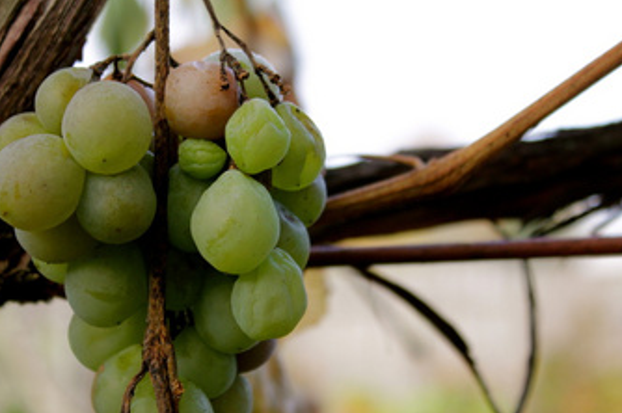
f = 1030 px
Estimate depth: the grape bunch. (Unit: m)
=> 0.189
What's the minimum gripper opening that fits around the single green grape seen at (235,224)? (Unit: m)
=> 0.016
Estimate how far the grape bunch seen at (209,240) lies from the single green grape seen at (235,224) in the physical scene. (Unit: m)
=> 0.006
